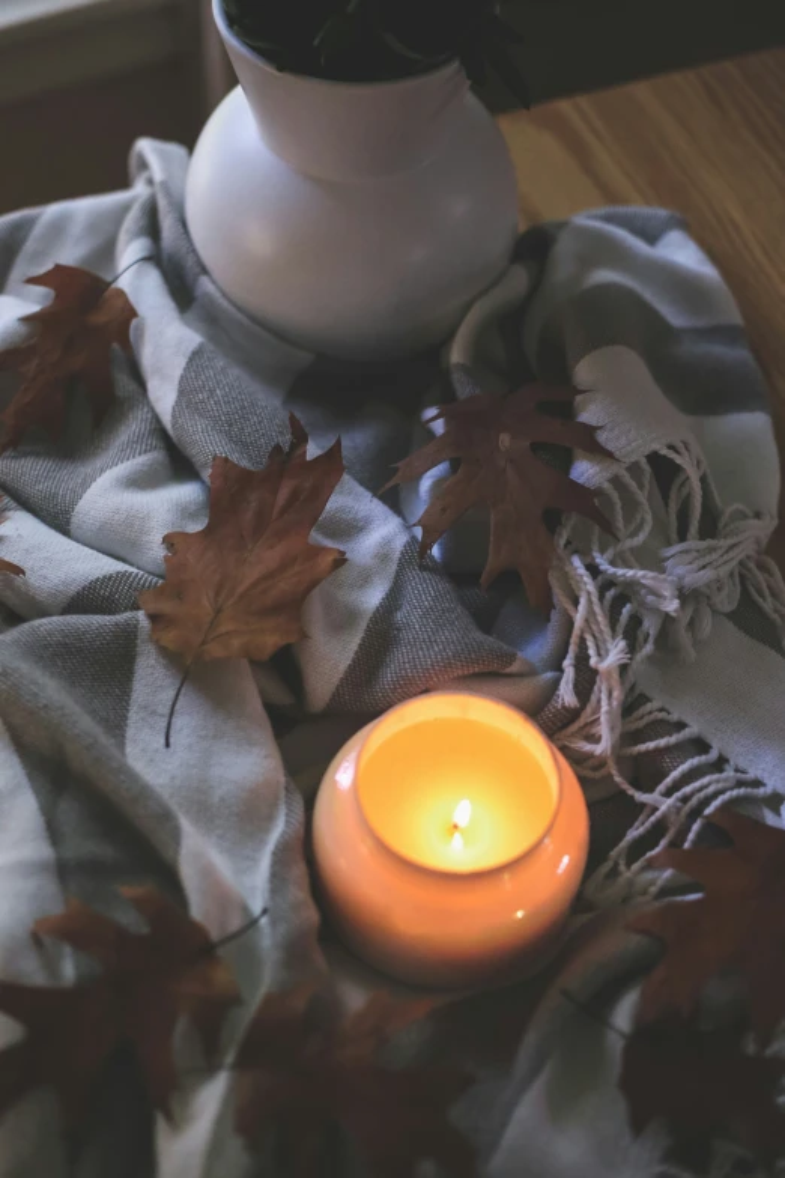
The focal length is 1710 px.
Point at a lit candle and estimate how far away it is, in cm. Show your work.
Position in the image: (448, 840)
Edge pixels: (445, 984), (454, 695)
Size in pixels = sqrt((454 - 445)**2 + (984 - 695)**2) = 289 px
Real size ~ 10.1 cm
Distance = focal length * real size / size in pixels = 1710 * 10.1 / 289 = 59.8 cm
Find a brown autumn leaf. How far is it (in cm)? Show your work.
Position in the image: (248, 558)
Edge pixels: (167, 745), (336, 441)
Size in pixels = sqrt((336 - 167)**2 + (745 - 441)**2) = 348 px
Real size ~ 13.3 cm
Distance = focal length * real size / size in pixels = 1710 * 13.3 / 348 = 65.4 cm
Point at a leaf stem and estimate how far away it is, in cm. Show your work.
Position in the image: (175, 704)
Edge pixels: (166, 746), (190, 662)
Size in pixels = sqrt((190 - 166)**2 + (746 - 662)**2) = 87 px
Real size ~ 3.2 cm
Distance = focal length * real size / size in pixels = 1710 * 3.2 / 87 = 62.9 cm
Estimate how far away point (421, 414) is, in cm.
73.3
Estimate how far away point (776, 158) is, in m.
0.852
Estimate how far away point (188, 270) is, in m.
0.763
